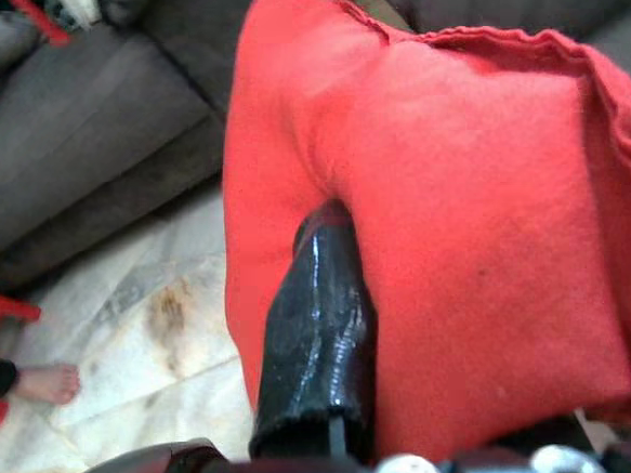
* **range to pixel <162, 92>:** 833 mm.
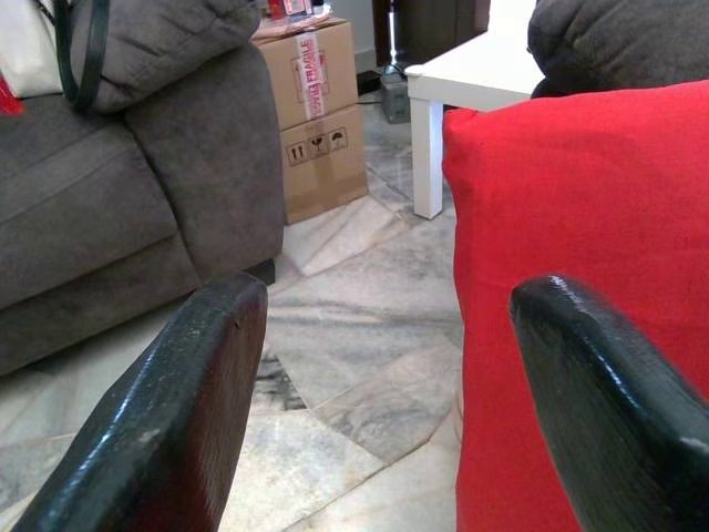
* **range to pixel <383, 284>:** 900 mm.
